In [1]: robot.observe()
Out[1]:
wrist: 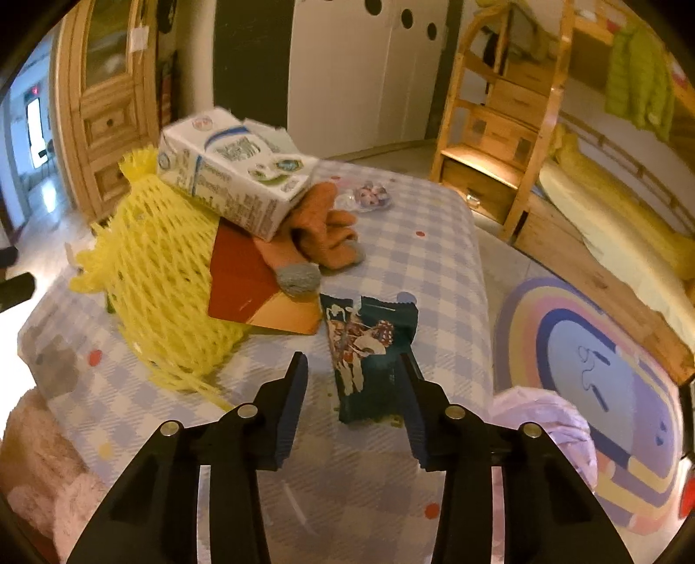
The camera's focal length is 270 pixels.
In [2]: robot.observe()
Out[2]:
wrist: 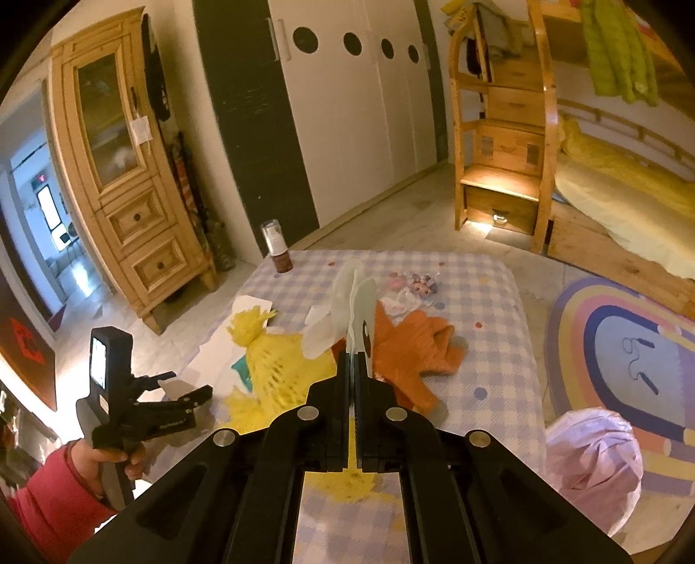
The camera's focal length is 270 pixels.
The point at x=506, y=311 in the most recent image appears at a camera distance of 31cm.
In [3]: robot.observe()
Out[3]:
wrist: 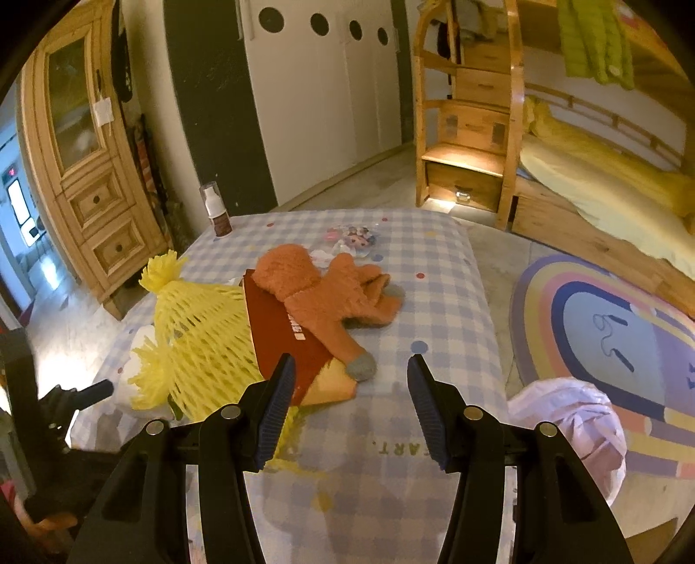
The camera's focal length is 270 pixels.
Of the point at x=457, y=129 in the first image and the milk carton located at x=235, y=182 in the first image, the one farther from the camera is the point at x=457, y=129 in the first image.
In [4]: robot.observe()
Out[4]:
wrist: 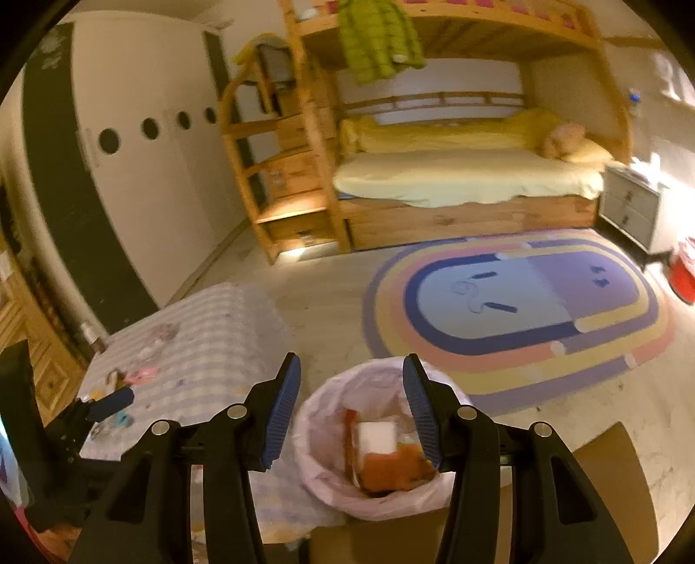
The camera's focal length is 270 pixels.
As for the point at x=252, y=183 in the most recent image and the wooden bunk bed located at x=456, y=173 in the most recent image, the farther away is the point at x=252, y=183 in the most recent image.
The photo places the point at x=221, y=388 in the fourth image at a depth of 30cm.
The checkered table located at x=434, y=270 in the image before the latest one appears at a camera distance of 30cm.
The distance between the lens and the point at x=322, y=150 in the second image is 123cm.
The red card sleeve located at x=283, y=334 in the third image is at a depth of 20cm.
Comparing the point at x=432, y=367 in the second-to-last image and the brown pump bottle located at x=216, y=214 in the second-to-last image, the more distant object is the brown pump bottle located at x=216, y=214 in the second-to-last image.
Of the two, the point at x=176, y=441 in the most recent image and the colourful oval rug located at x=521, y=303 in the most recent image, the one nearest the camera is the point at x=176, y=441 in the most recent image.
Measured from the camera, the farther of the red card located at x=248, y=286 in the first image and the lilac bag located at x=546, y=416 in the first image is the lilac bag.
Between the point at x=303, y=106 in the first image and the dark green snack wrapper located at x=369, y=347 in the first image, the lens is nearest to the dark green snack wrapper located at x=369, y=347 in the first image.
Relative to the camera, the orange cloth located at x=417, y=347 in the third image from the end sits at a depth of 25cm.
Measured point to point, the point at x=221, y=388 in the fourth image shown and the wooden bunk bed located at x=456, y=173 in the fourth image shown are 123cm apart.
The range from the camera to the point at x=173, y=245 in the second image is 98cm.
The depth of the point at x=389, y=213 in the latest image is 122cm.
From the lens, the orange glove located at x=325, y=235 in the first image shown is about 18cm away.
